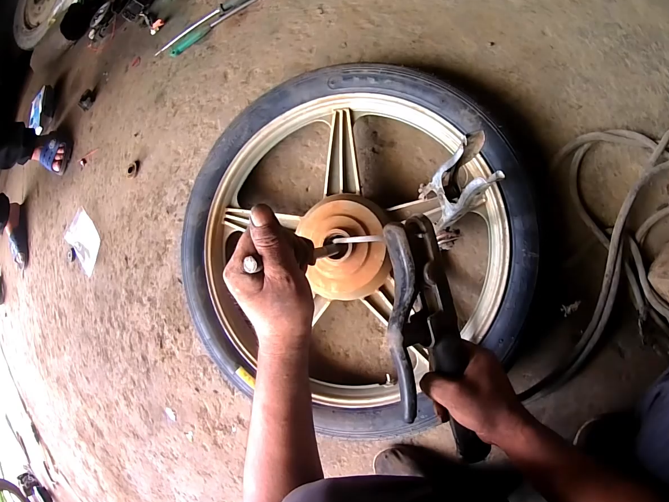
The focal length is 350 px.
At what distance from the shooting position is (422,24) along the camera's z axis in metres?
0.543

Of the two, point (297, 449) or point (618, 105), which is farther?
point (618, 105)

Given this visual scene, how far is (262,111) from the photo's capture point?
1.759 ft

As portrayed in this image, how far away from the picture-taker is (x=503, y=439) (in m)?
0.264

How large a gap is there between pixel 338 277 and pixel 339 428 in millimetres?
230

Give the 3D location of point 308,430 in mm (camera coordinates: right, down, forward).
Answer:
(-34, 178, 318)

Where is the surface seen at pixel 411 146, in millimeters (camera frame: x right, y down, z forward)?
(120, -171, 539)

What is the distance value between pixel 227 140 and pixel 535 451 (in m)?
0.602

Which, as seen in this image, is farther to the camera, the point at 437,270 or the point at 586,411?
the point at 586,411

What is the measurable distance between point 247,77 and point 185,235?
334 mm

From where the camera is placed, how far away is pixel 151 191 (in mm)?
695

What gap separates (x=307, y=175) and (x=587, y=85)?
53.9cm

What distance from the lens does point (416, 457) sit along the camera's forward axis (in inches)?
19.77

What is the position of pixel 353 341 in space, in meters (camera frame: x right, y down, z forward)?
(0.028, 0.146, 0.552)

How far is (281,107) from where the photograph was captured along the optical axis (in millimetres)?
531

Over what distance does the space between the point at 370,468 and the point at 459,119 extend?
1.975ft

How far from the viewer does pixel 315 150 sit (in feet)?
1.919

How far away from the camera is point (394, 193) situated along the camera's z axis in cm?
53.9

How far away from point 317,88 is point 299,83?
0.033m

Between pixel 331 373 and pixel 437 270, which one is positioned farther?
pixel 331 373

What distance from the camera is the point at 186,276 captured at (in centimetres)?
56.6
